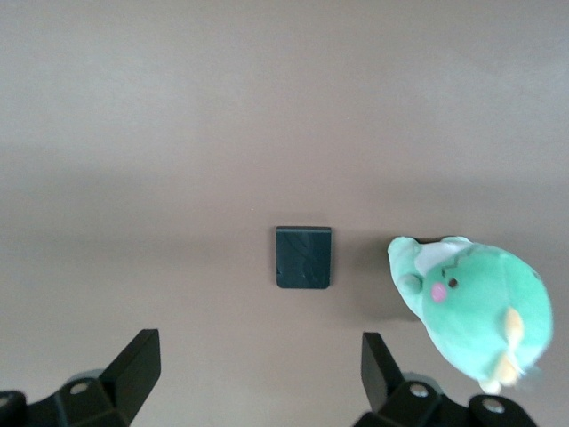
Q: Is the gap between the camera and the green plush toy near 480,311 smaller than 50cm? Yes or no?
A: yes
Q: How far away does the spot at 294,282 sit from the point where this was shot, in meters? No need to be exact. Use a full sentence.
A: In this image, the depth of the spot at 294,282 is roughly 0.47m.
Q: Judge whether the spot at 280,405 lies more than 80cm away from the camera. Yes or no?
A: no
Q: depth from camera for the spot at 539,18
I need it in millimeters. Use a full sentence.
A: In this image, the depth of the spot at 539,18 is roughly 377mm.
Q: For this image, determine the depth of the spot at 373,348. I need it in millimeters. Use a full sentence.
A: The estimated depth of the spot at 373,348 from the camera is 131mm.
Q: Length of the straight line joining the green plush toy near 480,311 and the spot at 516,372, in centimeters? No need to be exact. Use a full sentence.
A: The 3D distance between the green plush toy near 480,311 and the spot at 516,372 comes to 6cm.
